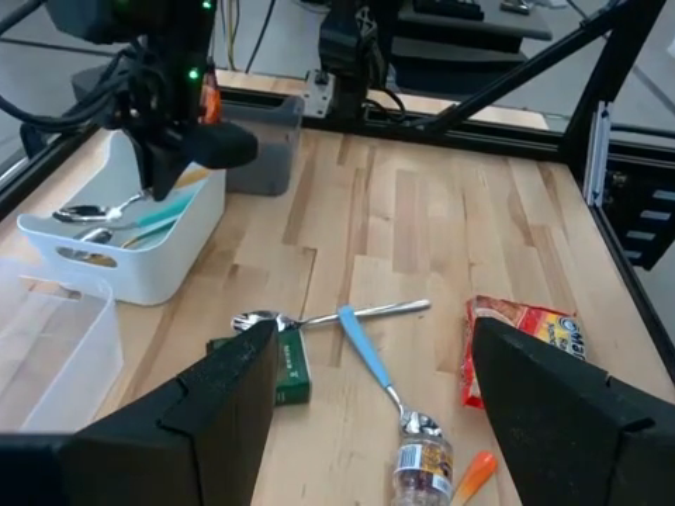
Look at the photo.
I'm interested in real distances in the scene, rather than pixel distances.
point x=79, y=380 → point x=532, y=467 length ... 33 cm
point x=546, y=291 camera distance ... 51 cm
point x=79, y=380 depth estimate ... 32 cm
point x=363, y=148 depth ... 71 cm
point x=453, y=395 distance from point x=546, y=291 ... 19 cm
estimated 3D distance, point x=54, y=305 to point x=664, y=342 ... 61 cm
